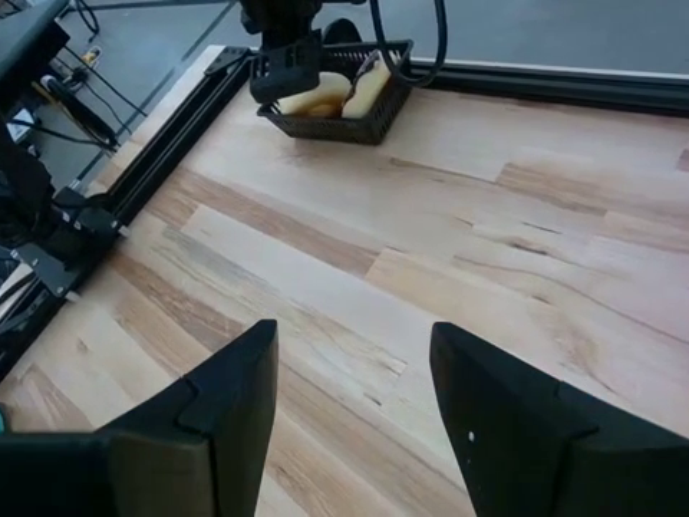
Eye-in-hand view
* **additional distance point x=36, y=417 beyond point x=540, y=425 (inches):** 17.2
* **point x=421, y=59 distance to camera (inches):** 20.4
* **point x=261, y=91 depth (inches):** 15.5
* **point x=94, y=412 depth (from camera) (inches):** 18.5
